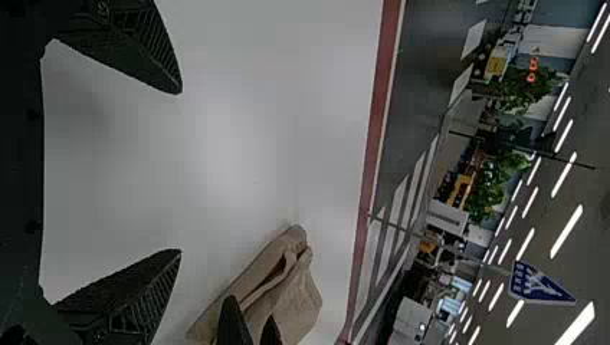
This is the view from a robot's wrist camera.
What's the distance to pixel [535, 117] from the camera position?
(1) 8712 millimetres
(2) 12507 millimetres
(1)

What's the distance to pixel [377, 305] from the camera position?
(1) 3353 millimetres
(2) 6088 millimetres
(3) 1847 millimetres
(2)

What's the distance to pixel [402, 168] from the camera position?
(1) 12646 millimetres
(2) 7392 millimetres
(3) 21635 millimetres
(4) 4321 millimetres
(4)

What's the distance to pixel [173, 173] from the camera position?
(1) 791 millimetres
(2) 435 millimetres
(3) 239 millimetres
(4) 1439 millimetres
(3)

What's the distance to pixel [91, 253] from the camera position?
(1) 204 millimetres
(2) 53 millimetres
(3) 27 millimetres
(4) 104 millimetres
(1)

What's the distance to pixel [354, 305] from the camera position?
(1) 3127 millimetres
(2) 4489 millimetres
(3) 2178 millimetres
(2)

